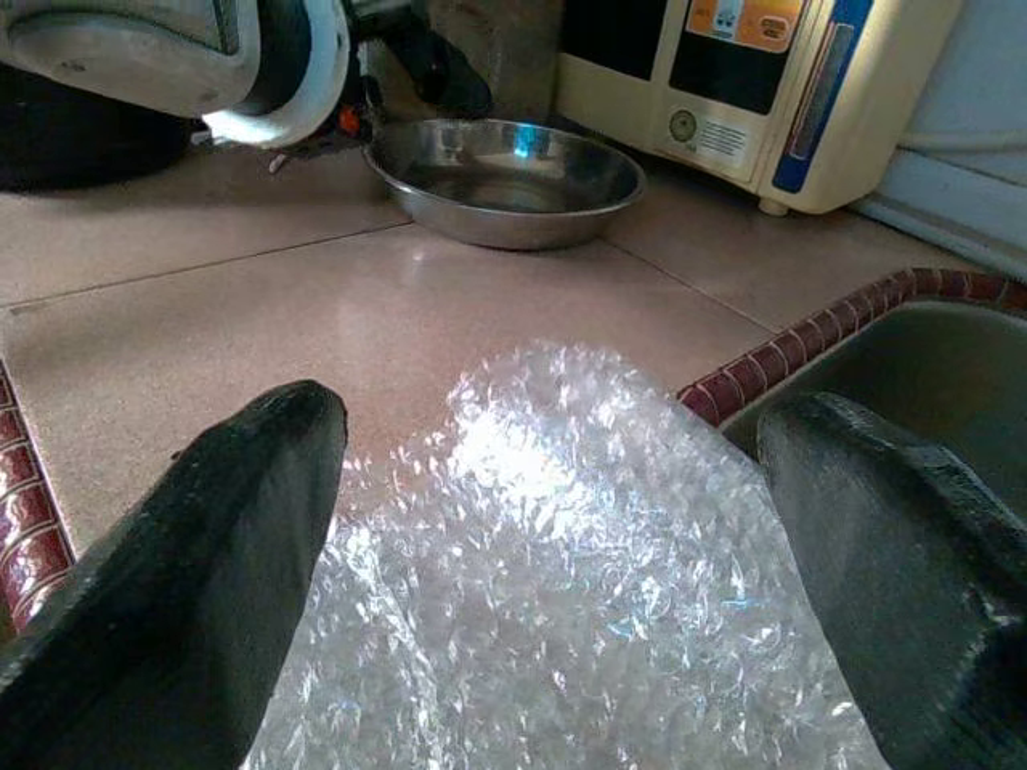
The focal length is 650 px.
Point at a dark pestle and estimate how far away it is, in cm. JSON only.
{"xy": [151, 616], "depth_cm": 5.4}
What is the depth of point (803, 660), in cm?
12.1
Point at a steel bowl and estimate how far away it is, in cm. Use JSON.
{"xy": [490, 183], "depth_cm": 40.3}
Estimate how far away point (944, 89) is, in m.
0.429
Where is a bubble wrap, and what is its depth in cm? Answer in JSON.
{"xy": [562, 586], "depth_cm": 13.6}
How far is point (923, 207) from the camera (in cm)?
45.7
